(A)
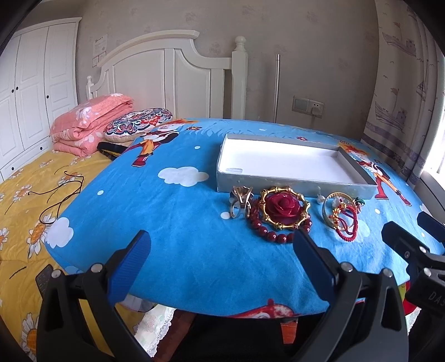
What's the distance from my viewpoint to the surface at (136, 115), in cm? About 77.2 centimetres
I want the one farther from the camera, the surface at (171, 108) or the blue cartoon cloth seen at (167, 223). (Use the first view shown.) The surface at (171, 108)
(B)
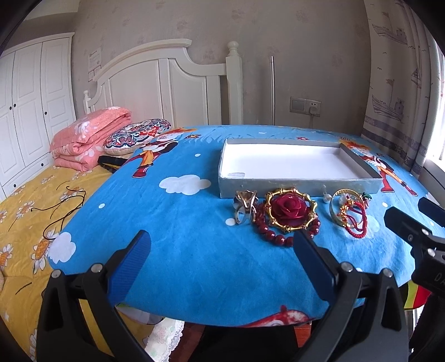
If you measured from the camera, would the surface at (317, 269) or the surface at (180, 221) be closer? The surface at (317, 269)
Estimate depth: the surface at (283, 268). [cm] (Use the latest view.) About 14.5 centimetres
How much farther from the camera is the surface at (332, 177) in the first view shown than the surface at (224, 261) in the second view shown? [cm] 13.5 centimetres
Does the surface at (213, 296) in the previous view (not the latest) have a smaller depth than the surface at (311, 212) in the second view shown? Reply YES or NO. YES
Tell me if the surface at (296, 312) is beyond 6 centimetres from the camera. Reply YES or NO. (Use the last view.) YES
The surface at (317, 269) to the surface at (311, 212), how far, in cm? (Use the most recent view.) About 12.8 centimetres
